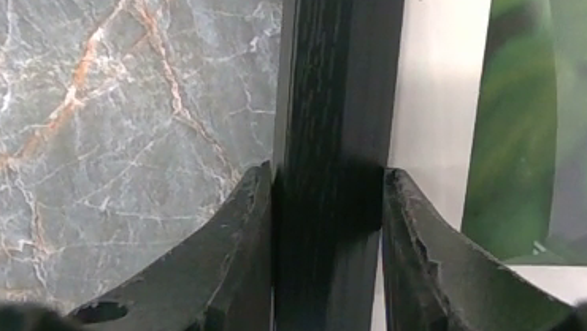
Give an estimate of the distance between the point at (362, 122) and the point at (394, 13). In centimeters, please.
2.9 centimeters

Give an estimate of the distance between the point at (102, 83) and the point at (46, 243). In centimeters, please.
4.9 centimeters

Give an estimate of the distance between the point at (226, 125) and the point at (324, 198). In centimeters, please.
5.0 centimeters

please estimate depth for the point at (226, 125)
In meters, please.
0.190 meters

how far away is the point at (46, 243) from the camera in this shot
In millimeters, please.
200 millimeters

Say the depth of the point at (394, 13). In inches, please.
6.5 inches

